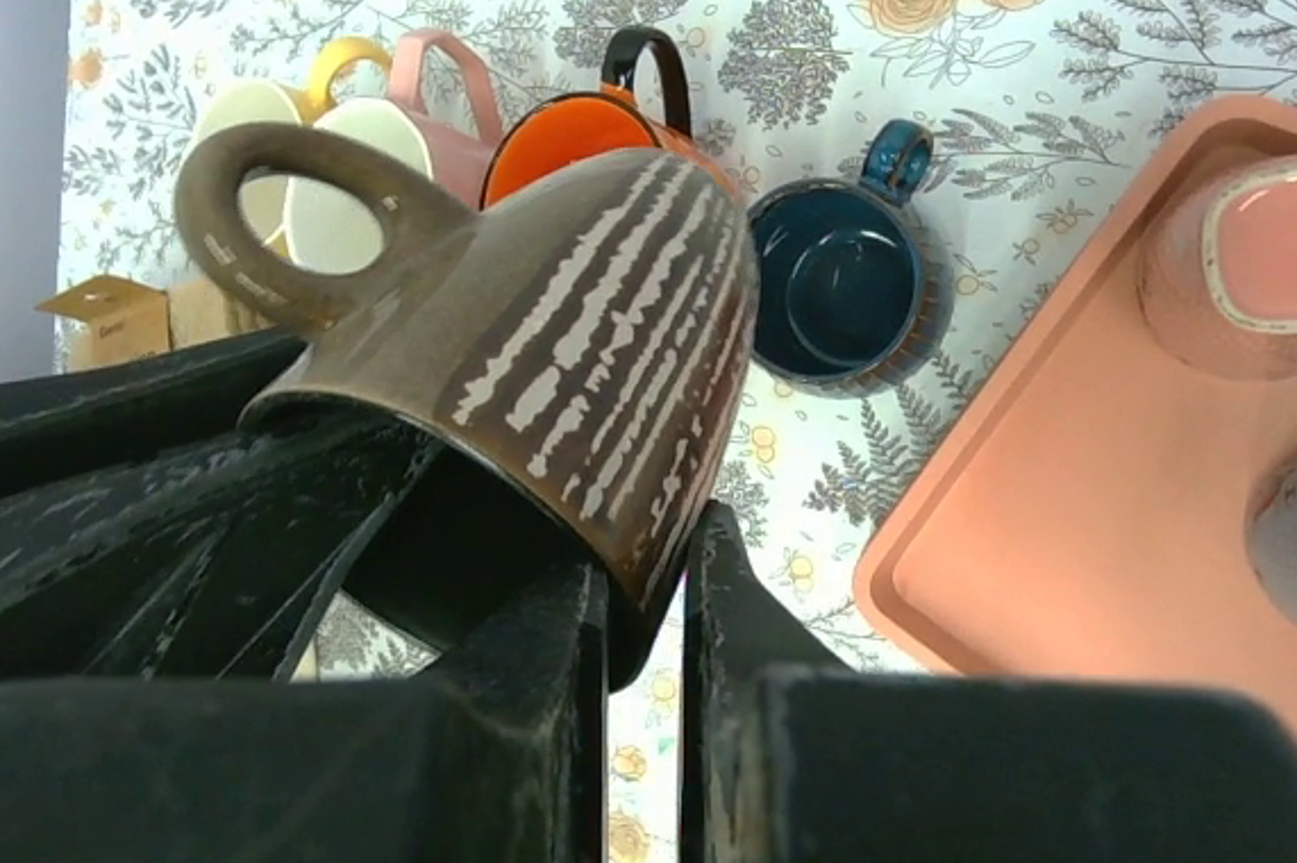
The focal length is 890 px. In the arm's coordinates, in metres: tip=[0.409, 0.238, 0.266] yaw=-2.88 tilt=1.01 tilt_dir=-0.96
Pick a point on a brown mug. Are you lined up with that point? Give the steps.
Brown mug: at (559, 332)
Where the gripper would land if lowered straight down: (916, 483)
Error right in the picture ≈ 0.008 m (measured parallel to the ground, though from here the point appears left of the landing spot)
Error up in the picture ≈ 0.028 m
Picture right, in the arm's axes = (cos(yaw), sin(yaw)) = (cos(-2.88), sin(-2.88)) = (-0.966, -0.259)
Picture up, in the arm's axes = (-sin(yaw), cos(yaw)) = (0.259, -0.966)
Move = error right × picture right + error up × picture up = 0.008 × (-0.966, -0.259) + 0.028 × (0.259, -0.966) = (0.000, -0.029) m
New position = tip + move = (0.409, 0.238) + (0.000, -0.029) = (0.409, 0.209) m
Distance to move = √(0.000² + (-0.029)²) = 0.029 m
Lined up (within 0.02 m)? 0.029 ≥ 0.02, so no
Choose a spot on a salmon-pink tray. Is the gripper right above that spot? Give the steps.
Salmon-pink tray: at (1064, 543)
Where the gripper would land if lowered straight down: (916, 483)
Error right in the picture ≈ 0.050 m
Error up in the picture ≈ -0.024 m
Picture right, in the arm's axes = (cos(yaw), sin(yaw)) = (cos(-2.88), sin(-2.88)) = (-0.966, -0.259)
Picture up, in the arm's axes = (-sin(yaw), cos(yaw)) = (0.259, -0.966)
Move = error right × picture right + error up × picture up = 0.050 × (-0.966, -0.259) + (-0.024) × (0.259, -0.966) = (-0.055, 0.010) m
New position = tip + move = (0.409, 0.238) + (-0.055, 0.010) = (0.354, 0.248) m
Distance to move = √((-0.055)² + 0.010²) = 0.056 m
Lined up (within 0.02 m)? 0.056 ≥ 0.02, so no
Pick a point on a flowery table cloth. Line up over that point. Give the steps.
Flowery table cloth: at (1039, 5)
Where the gripper would land if lowered straight down: (916, 483)
Error right in the picture ≈ 0.047 m
Error up in the picture ≈ 0.185 m
Picture right, in the arm's axes = (cos(yaw), sin(yaw)) = (cos(-2.88), sin(-2.88)) = (-0.966, -0.259)
Picture up, in the arm's axes = (-sin(yaw), cos(yaw)) = (0.259, -0.966)
Move = error right × picture right + error up × picture up = 0.047 × (-0.966, -0.259) + 0.185 × (0.259, -0.966) = (0.003, -0.191) m
New position = tip + move = (0.409, 0.238) + (0.003, -0.191) = (0.412, 0.047) m
Distance to move = √(0.003² + (-0.191)²) = 0.191 m
Lined up before the move (within 0.02 m)? 0.191 ≥ 0.02, so no
